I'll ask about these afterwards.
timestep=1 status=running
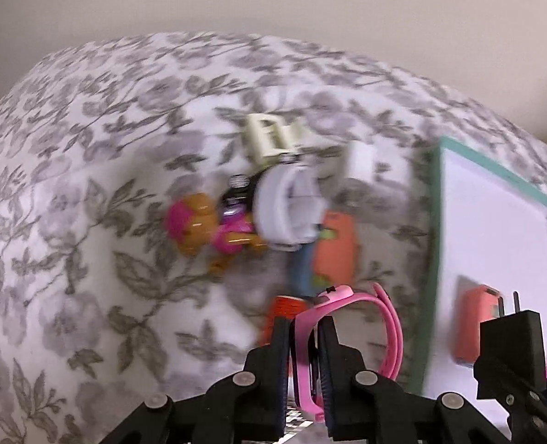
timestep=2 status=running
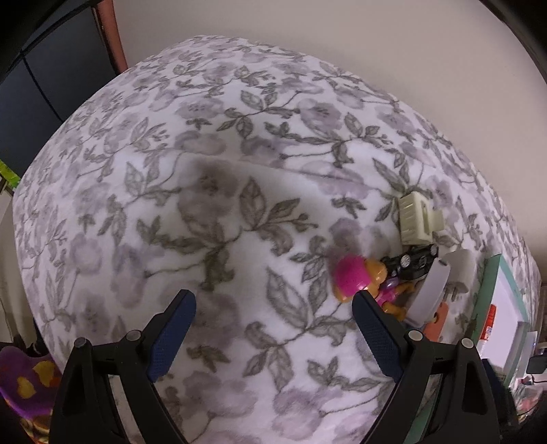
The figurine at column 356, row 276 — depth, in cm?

14.7 cm

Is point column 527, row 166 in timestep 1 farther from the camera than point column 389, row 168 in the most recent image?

yes

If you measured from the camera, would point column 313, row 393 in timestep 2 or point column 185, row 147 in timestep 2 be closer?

point column 313, row 393 in timestep 2

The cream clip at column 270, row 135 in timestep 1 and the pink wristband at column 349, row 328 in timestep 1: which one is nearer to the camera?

the pink wristband

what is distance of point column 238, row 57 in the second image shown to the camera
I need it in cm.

30.8 cm

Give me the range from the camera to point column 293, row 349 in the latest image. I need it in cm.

15.8 cm

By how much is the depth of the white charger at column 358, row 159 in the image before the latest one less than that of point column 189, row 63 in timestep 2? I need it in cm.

8.8 cm

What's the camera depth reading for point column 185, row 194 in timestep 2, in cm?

19.8 cm

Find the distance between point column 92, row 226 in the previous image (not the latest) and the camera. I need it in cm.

22.1 cm

